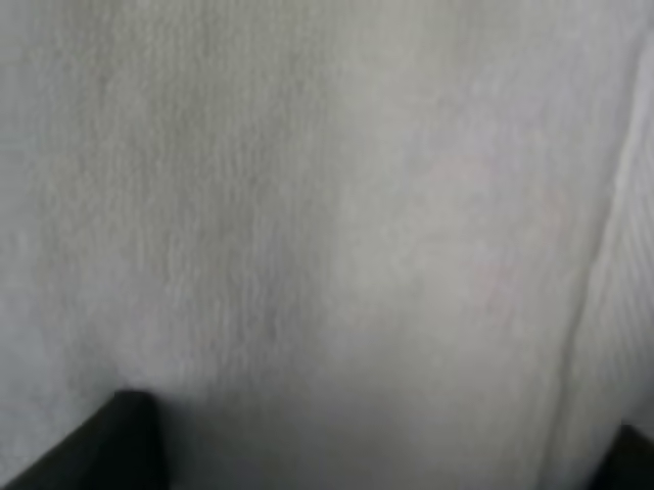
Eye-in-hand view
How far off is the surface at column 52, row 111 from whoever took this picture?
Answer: About 10 cm.
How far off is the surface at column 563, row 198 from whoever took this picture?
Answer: About 10 cm.
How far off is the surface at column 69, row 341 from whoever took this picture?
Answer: About 11 cm.
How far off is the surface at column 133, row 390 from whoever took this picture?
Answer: About 11 cm.
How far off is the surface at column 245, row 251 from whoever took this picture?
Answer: About 10 cm.
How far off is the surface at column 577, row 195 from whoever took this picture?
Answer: About 10 cm.
